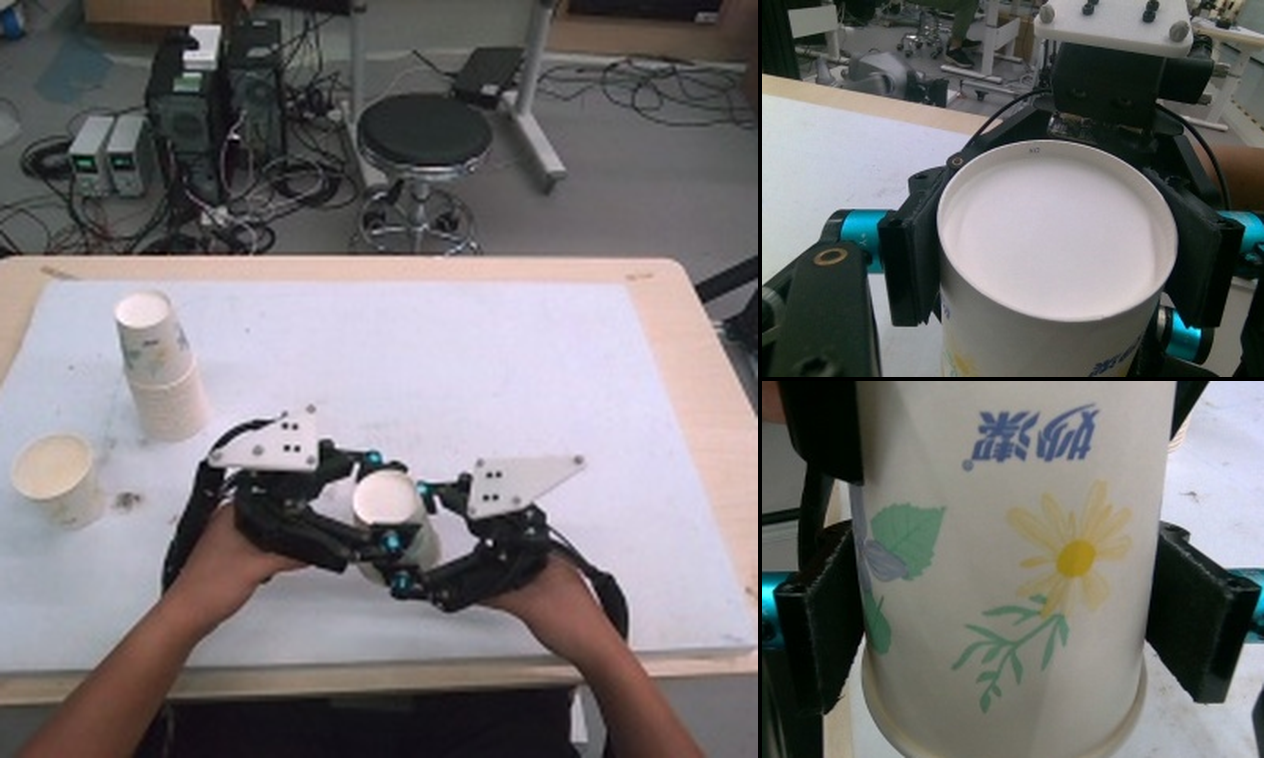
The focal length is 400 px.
Query: Is point <1191, 555> nearer the camera than point <1256, 507>, or is it the reverse?
Result: Point <1191, 555>, by the look of it.
Query: how far away is the cup seen at <1009, 530> from the camera in this shot
(Unit: inches)
Result: Looks like 2.7 inches.
Query: Please estimate how far point <918, 566> lies from the cup seen at <1009, 530>. (Unit: inches)
Result: Estimated: 0.7 inches.
Query: At what distance from the camera does point <989, 457> appear? (Unit: inches)
Result: Close to 2.5 inches.
Query: what depth is point <1059, 597> at
(Unit: inches)
Result: Close to 2.9 inches.
Query: Looking at this photo, what's the depth of point <938, 535>? (Unit: inches)
Result: The depth is 2.7 inches.
Query: Please estimate how far point <1191, 555> lies from point <1256, 507>. (Unit: inches)
Result: Roughly 9.6 inches.
